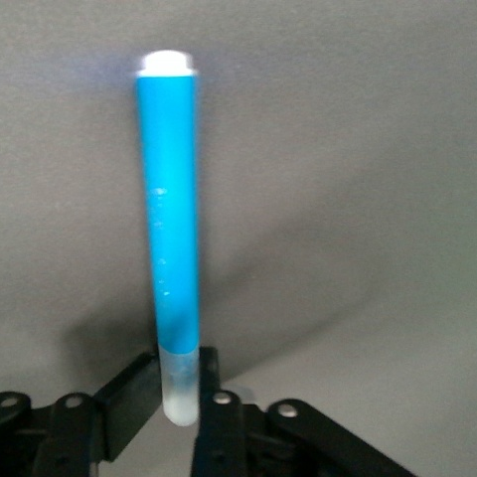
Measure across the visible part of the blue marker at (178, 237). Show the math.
Actual size ≈ 1.5 cm
Endpoints: (148, 238), (197, 237)
Size in the image = √((197 - 148)² + (238 - 237)²) = 49 px
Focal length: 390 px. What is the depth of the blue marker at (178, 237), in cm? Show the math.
Distance from the camera = focal length × actual size / size in the image = 390 × 1.5 / 49 = 11.9 cm
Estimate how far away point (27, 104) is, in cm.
11.3
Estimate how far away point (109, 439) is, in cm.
9.3
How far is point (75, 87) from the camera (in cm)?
11.3
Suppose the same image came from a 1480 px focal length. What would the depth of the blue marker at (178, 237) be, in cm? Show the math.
Distance from the camera = focal length × actual size / size in the image = 1480 × 1.5 / 49 = 45.3 cm
